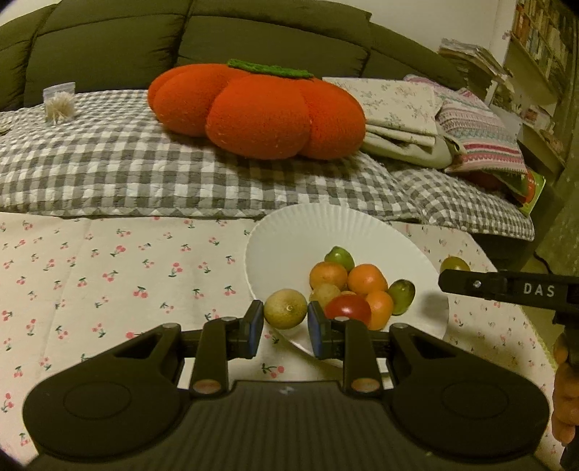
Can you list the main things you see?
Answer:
Bowl of fruit, pumpkin-shaped cushion, sofa, folded fabrics, patterned cloth, gripper
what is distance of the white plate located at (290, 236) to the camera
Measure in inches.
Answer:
11.4
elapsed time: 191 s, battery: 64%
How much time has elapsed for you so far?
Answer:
191 seconds have elapsed so far.
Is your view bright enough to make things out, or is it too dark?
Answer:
Bright enough
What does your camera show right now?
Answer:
A black gripper is in front of a white bowl of small round fruit on a floral cloth, with an orange pumpkin-shaped cushion and a green sofa behind it.
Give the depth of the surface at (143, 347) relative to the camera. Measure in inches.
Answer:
3.2
